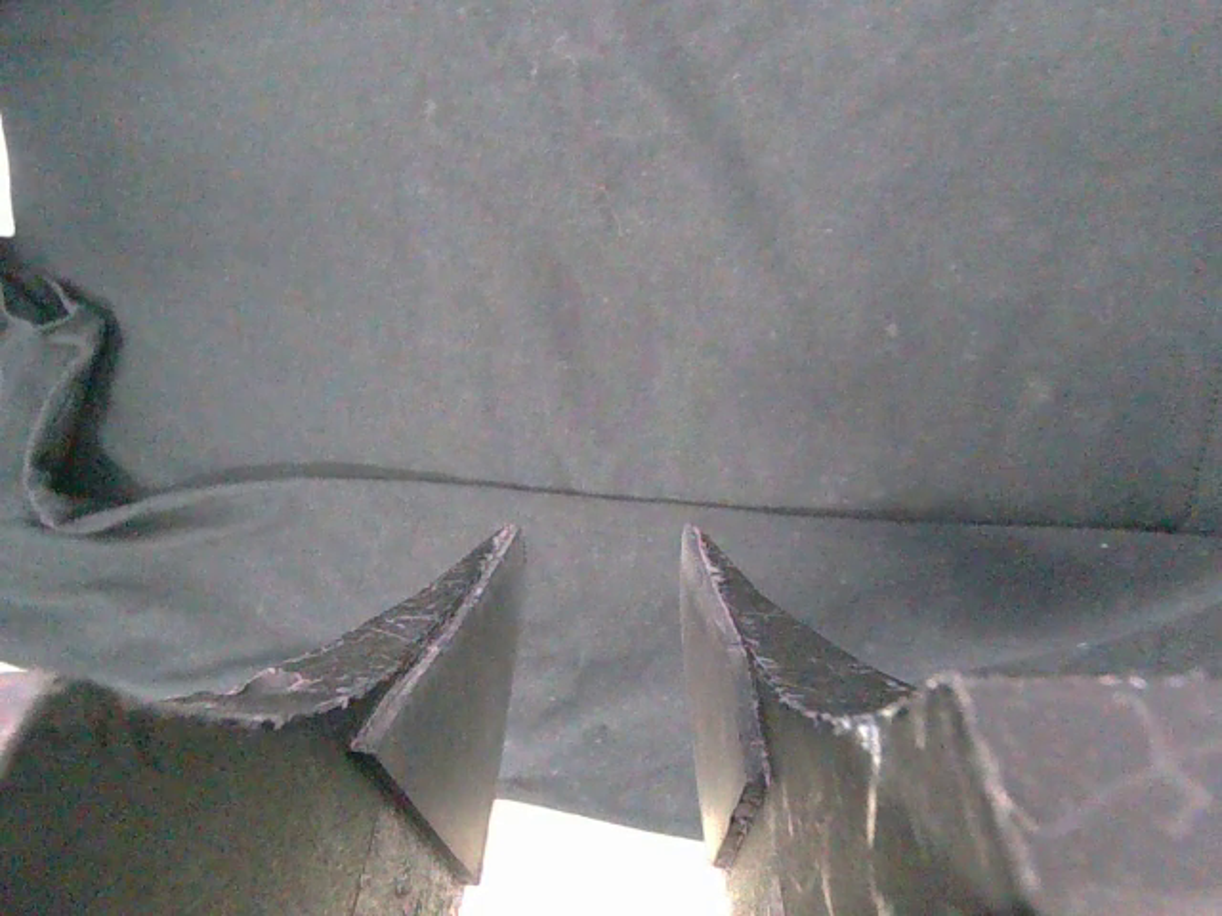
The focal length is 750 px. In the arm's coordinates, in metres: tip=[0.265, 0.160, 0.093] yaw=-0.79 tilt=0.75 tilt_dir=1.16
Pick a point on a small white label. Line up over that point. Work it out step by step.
Small white label: at (6, 186)
Spot straight below the gripper: (703, 464)
Offset right in the image ≈ -0.282 m
Offset up in the image ≈ 0.095 m
Image right, in the arm's axes = (cos(yaw), sin(yaw)) = (cos(-0.79), sin(-0.79)) = (0.704, -0.710)
Image up, in the arm's axes = (-sin(yaw), cos(yaw)) = (0.710, 0.704)
Move = offset right × image right + offset up × image up = -0.282 × (0.704, -0.710) + 0.095 × (0.710, 0.704) = (-0.131, 0.267) m
New position = tip + move = (0.265, 0.160) + (-0.131, 0.267) = (0.134, 0.427) m
Distance to move = √((-0.131)² + 0.267²) = 0.297 m
Lined up already (within 0.02 m)? 0.297 ≥ 0.02, so no
